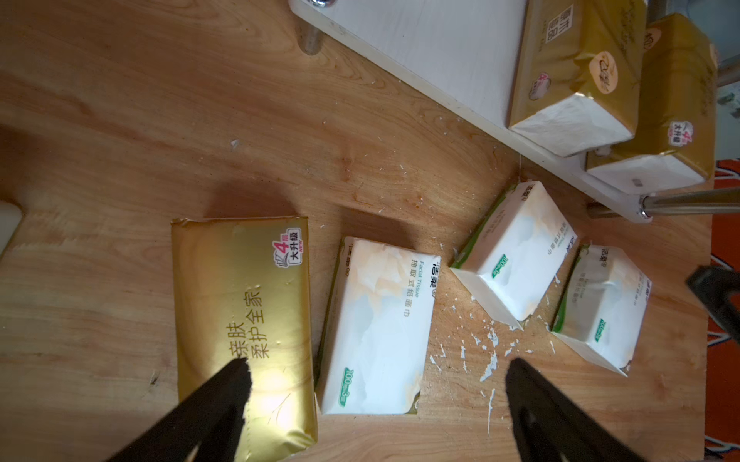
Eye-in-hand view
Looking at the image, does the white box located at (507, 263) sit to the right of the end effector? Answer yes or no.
yes
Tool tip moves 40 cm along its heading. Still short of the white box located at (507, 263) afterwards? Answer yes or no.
no
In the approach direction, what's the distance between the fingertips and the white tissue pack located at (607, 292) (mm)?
~194 mm
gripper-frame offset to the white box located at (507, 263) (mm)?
139 mm right, 68 mm down and 160 mm forward
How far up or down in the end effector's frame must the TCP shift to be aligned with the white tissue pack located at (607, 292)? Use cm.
13.4 cm down
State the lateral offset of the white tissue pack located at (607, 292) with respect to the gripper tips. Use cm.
29.8 cm right
